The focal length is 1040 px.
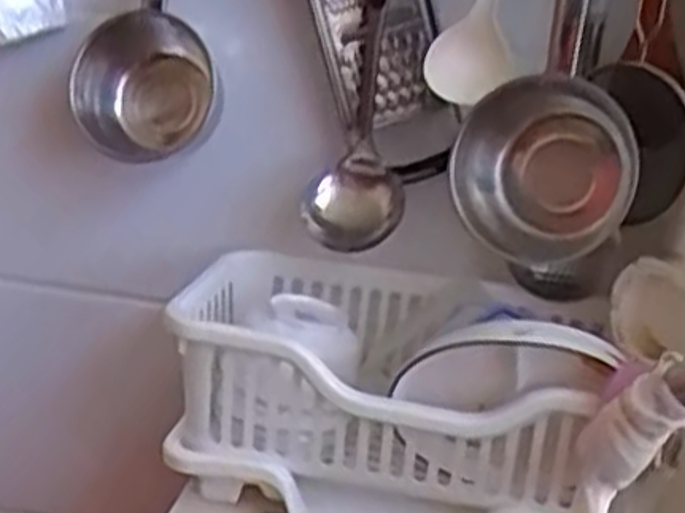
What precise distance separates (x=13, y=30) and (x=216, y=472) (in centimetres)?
49.1

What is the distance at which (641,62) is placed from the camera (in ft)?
2.95

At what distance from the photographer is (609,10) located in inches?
40.22

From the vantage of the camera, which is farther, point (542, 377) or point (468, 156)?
point (468, 156)

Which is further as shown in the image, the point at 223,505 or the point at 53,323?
the point at 53,323

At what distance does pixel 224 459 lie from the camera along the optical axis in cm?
91.2

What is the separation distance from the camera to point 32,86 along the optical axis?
3.594ft

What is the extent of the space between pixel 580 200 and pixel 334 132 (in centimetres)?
25.1

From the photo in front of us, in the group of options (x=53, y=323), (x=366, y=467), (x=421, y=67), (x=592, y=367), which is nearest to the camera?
(x=592, y=367)

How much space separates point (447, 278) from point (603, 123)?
0.669 feet

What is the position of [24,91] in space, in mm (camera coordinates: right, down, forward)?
(-339, -176, 1108)

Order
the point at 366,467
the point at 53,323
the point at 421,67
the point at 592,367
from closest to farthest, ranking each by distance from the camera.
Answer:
the point at 592,367 < the point at 366,467 < the point at 421,67 < the point at 53,323

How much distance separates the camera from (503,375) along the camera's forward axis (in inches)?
34.11

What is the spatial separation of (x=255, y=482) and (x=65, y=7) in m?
0.52

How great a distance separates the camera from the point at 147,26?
39.85 inches

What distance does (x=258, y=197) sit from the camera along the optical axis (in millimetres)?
1084

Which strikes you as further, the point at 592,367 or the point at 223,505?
the point at 223,505

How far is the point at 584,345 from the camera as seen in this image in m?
0.78

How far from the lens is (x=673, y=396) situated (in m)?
0.47

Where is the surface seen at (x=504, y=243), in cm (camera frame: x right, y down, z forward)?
(14.1, -1.1, 90.5)

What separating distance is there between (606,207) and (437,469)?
0.936ft

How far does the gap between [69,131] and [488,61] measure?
43.8 cm

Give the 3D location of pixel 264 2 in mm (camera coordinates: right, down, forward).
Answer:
(-78, -255, 1044)
